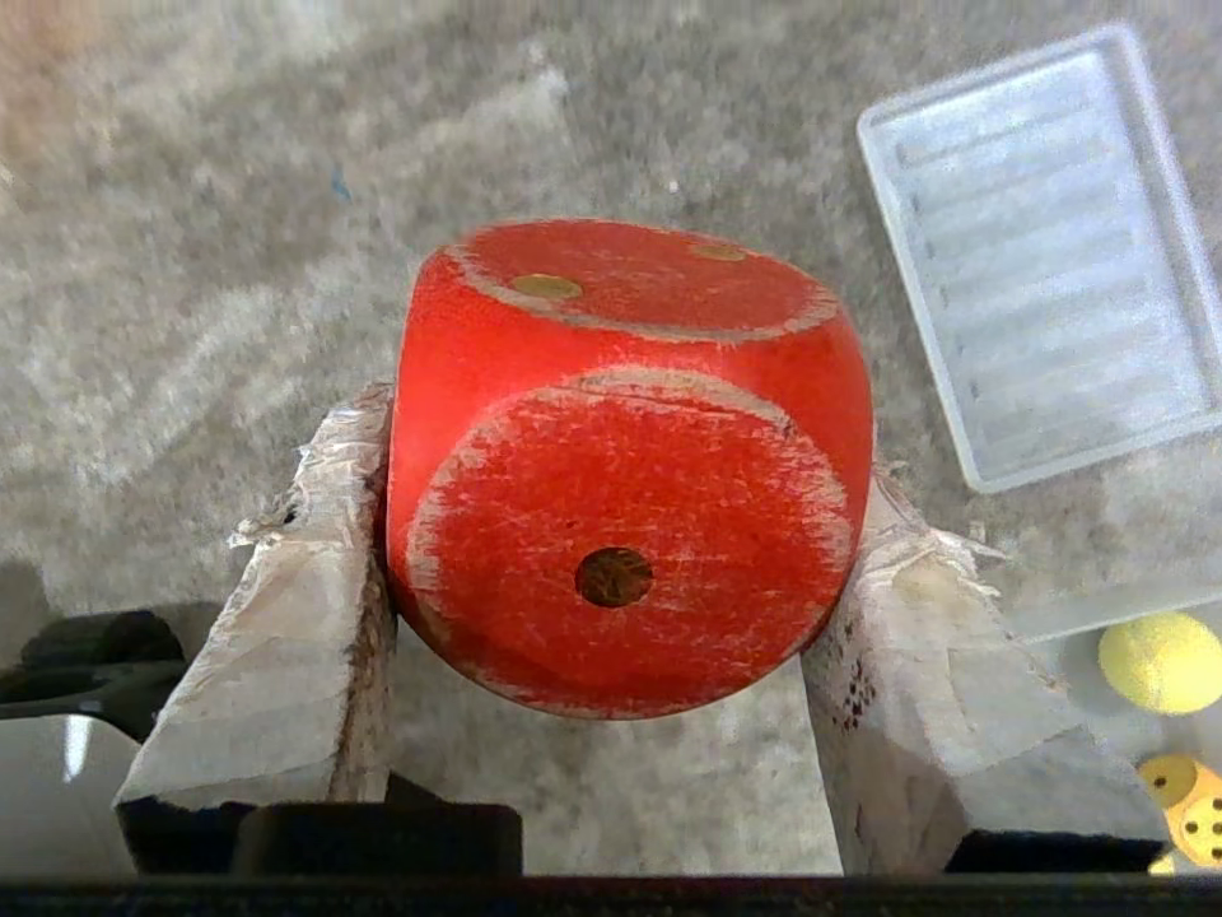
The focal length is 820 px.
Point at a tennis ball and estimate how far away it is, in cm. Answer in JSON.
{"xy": [1165, 661], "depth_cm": 49.1}
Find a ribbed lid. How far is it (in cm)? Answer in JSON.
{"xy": [1053, 255], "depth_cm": 53.9}
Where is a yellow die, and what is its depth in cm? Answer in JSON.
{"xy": [1204, 813], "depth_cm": 49.7}
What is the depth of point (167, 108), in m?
0.59
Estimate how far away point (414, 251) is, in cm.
57.8
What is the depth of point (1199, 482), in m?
0.54
